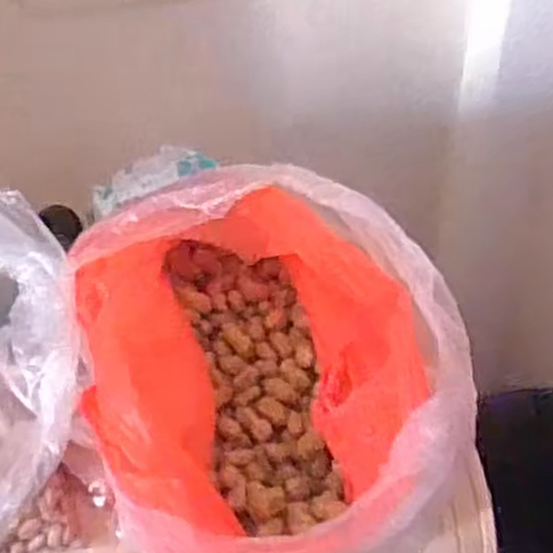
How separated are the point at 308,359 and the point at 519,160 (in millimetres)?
428

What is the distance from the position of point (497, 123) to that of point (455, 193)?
0.09m

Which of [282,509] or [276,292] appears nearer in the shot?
[282,509]

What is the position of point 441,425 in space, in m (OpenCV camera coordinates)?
(0.089, 0.081, 0.473)

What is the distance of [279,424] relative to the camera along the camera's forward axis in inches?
22.33

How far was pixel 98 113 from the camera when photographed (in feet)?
2.62

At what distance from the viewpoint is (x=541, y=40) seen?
832 mm

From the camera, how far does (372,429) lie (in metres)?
0.51

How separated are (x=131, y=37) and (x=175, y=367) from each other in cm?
38.8

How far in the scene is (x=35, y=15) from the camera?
0.73 m

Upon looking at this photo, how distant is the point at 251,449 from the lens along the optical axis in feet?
1.82

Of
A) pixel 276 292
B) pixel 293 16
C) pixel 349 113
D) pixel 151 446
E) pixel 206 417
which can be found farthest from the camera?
pixel 349 113

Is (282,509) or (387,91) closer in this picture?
(282,509)

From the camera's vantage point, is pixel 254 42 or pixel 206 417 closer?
pixel 206 417

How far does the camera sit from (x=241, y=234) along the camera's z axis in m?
0.59

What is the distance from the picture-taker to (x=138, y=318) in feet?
1.68

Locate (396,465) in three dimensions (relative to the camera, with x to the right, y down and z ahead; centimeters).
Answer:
(6.6, 10.5, 47.9)

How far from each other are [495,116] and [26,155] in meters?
0.47

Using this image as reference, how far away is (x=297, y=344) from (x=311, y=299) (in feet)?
0.15

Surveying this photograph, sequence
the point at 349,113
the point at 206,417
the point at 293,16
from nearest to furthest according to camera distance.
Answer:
1. the point at 206,417
2. the point at 293,16
3. the point at 349,113

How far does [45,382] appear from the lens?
0.47 m

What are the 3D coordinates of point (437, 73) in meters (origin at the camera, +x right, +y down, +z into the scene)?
(0.164, -0.209, 0.891)

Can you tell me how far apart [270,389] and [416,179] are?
45.2 centimetres
